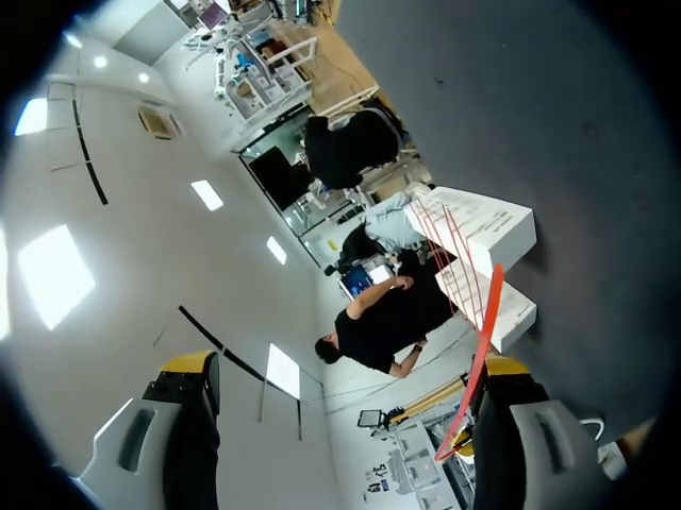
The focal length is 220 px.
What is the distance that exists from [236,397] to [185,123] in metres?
4.821

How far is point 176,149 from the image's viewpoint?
260.1cm

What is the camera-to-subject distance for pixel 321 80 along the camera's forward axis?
8.790 feet

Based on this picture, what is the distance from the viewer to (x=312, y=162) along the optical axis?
1.416 metres

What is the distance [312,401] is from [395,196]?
8.964 feet

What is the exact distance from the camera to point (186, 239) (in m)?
2.163

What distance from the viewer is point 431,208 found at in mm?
419

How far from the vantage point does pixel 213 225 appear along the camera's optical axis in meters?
2.872

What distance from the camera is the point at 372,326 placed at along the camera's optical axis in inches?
48.05

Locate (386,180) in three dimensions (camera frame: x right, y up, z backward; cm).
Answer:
(38.0, 73.8, -196.6)

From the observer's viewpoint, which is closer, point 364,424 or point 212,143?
point 364,424

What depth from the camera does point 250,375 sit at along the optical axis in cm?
195.6

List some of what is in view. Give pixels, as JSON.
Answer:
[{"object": "tape", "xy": [484, 330]}]

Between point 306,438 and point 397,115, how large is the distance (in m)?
3.374

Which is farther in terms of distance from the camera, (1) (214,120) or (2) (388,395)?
(1) (214,120)

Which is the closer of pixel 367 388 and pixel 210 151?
pixel 367 388

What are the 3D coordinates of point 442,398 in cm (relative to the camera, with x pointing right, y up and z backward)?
(85.3, -123.5, -157.5)

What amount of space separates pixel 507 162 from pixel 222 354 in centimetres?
235.4
